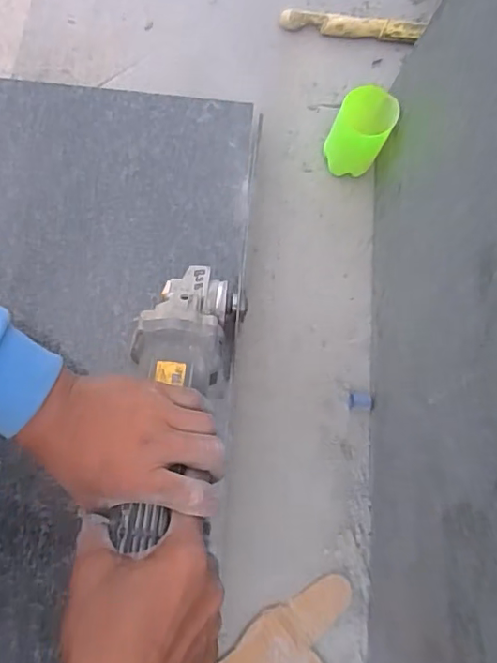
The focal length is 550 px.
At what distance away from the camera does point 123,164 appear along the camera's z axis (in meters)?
0.544

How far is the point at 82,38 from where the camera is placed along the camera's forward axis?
615 millimetres

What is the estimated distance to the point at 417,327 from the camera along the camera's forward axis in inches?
17.80

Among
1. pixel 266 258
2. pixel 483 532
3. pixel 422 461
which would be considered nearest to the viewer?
pixel 483 532

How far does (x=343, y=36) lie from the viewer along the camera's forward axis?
25.28 inches

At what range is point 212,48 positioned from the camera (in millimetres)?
628

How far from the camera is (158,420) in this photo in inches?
14.70

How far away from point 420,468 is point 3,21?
139.2 centimetres

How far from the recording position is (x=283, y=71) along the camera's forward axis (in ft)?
2.048

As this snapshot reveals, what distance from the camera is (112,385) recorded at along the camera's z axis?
38.8 centimetres

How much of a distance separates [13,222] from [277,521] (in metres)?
0.384

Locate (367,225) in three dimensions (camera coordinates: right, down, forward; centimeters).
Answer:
(12.8, -11.8, 60.4)

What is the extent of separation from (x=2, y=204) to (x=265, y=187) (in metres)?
0.276

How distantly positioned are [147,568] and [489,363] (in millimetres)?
232

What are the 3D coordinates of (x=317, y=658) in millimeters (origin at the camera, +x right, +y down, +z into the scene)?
(57, 278, 511)

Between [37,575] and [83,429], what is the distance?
0.596 ft

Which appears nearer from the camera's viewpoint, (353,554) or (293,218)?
(353,554)

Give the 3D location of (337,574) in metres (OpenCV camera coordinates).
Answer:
(0.077, 0.215, 0.527)

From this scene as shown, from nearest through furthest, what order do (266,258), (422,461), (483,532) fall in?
(483,532) → (422,461) → (266,258)

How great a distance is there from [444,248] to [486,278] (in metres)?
0.076

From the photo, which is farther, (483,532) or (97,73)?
(97,73)

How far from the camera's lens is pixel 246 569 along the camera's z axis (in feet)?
1.742

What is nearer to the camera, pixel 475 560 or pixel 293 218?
pixel 475 560
